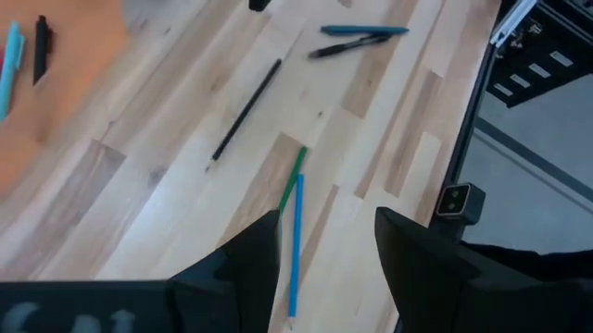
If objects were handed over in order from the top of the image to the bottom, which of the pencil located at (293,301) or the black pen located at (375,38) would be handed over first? The black pen
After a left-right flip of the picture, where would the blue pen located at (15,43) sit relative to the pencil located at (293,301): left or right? Right
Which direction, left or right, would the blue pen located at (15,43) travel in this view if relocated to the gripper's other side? Right
